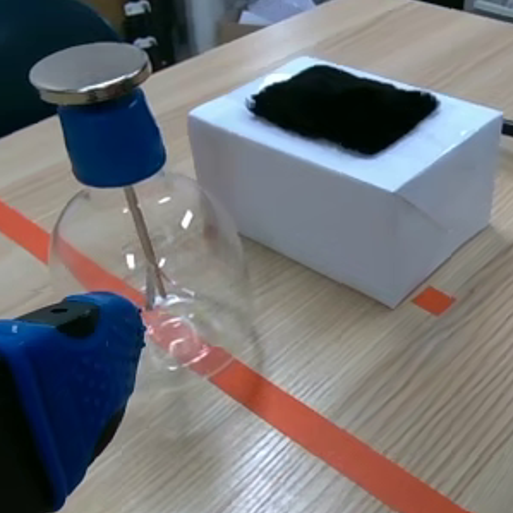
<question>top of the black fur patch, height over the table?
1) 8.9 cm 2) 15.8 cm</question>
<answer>1</answer>
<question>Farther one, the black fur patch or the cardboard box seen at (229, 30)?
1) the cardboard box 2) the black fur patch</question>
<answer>1</answer>
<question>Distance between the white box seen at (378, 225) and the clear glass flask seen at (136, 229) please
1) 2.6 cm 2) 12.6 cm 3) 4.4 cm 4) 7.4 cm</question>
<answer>2</answer>
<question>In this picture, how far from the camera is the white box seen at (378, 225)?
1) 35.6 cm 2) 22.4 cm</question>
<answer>1</answer>
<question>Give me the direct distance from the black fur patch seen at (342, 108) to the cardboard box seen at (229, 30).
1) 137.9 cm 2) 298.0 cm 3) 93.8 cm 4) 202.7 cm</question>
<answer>4</answer>
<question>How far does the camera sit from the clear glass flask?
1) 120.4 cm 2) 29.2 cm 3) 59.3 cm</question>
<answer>2</answer>
